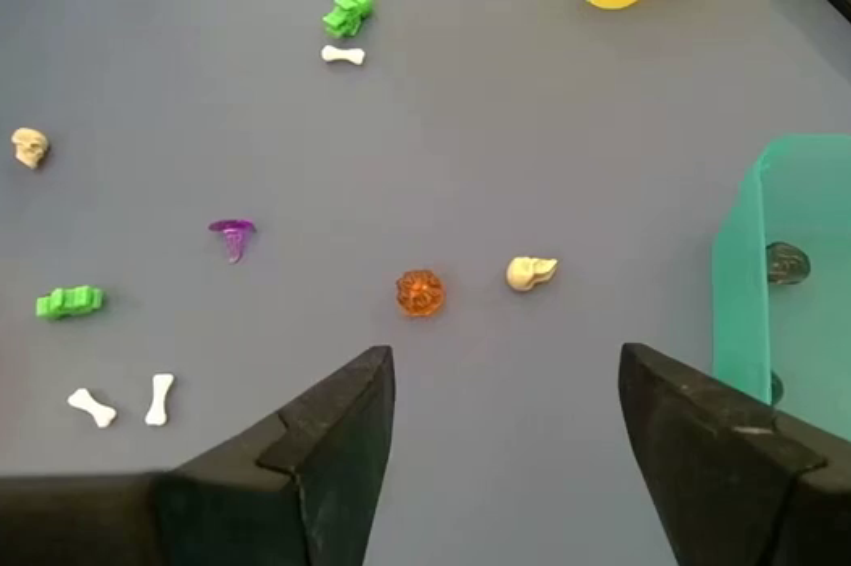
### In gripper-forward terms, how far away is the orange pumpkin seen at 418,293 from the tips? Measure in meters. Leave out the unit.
0.145

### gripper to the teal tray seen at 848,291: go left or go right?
right

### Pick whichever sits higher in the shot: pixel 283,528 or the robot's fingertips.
the robot's fingertips

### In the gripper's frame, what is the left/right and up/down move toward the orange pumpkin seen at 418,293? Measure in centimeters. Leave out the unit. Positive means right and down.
-3.0, 3.7

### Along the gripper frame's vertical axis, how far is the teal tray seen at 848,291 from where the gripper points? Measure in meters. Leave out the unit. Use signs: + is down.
0.032

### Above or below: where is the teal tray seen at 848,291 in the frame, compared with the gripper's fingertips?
above

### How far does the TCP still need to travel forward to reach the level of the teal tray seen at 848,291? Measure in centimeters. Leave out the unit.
13.4

